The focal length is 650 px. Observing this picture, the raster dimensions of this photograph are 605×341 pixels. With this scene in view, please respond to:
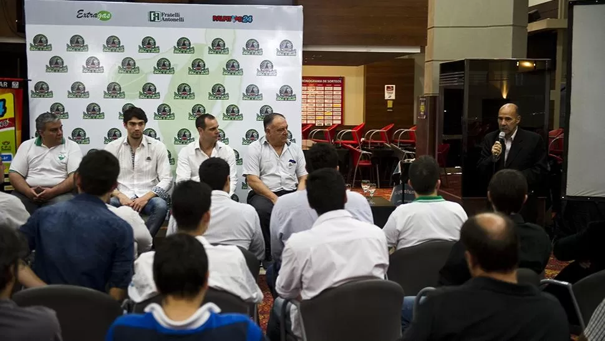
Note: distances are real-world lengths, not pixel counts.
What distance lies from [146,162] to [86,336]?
3.35m

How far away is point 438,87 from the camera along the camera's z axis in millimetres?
8273

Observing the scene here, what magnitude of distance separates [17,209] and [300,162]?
111 inches

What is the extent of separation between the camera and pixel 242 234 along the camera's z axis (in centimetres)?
360

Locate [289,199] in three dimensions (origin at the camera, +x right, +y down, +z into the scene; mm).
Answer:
(-74, 167, 3723)

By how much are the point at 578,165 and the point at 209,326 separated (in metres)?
3.74

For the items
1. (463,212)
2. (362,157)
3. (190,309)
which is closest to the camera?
(190,309)

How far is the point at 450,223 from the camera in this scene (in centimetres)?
343

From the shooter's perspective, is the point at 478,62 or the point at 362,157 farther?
the point at 362,157

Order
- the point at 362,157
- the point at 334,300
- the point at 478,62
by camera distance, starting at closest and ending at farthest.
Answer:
the point at 334,300 → the point at 478,62 → the point at 362,157

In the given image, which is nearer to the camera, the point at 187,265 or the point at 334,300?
the point at 187,265

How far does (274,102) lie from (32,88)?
230 cm

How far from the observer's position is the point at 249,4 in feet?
22.1

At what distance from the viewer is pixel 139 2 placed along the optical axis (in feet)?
23.7

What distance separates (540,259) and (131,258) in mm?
1881

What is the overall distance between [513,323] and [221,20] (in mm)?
5052

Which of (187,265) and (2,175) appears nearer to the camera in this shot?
(187,265)

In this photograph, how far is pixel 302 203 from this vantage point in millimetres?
3689

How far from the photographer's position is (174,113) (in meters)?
6.30

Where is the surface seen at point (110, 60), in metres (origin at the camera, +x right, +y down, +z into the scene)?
(-1.86, -1.06, 6.23)

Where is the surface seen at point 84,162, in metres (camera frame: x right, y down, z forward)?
(-1.02, -0.04, 3.03)

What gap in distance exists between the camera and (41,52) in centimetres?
613

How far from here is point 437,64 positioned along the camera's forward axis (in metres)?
8.19
